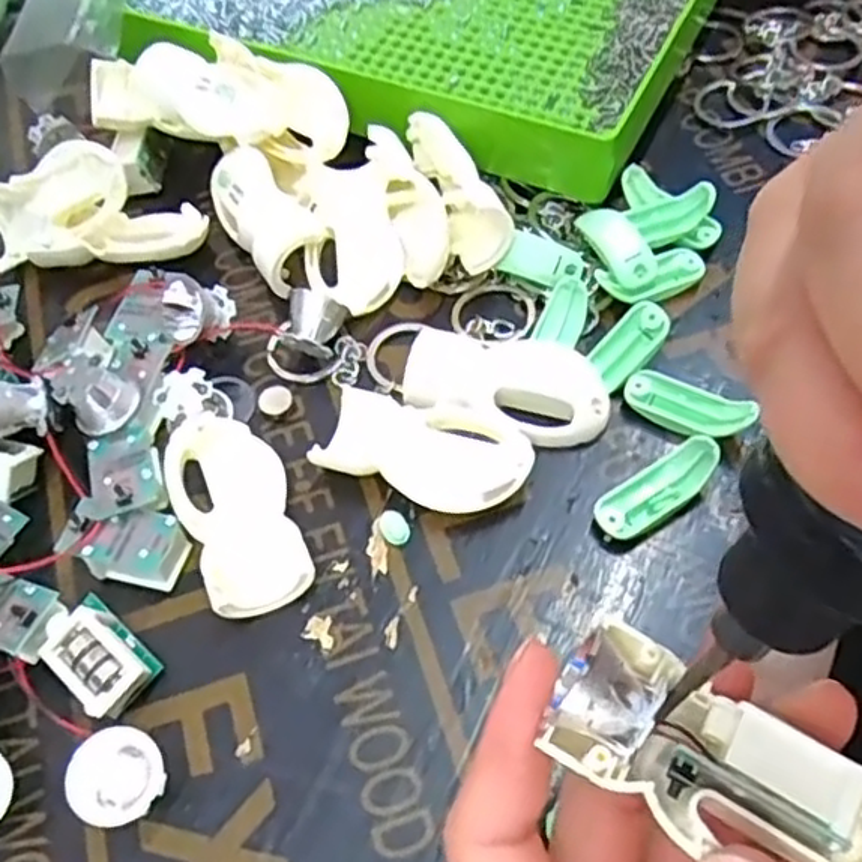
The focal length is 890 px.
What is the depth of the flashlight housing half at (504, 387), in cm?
29.0
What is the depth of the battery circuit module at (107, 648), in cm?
24.9
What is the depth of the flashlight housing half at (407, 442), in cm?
27.9
